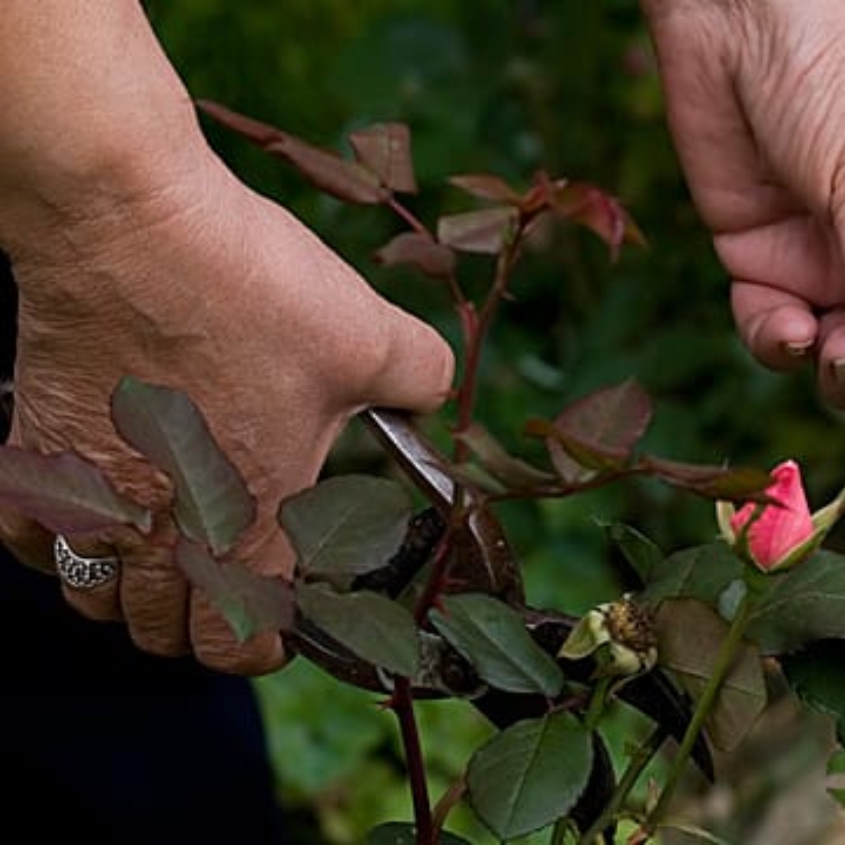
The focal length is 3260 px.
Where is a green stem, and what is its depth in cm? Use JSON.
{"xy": [702, 710], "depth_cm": 92.9}
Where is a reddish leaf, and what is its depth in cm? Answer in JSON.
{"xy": [306, 158], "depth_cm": 102.5}
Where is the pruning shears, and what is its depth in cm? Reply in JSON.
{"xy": [470, 573], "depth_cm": 100.8}
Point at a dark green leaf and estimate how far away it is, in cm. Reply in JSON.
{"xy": [843, 613], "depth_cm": 92.0}
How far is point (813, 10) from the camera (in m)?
1.199
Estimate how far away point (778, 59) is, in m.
1.210
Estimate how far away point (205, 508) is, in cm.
87.9
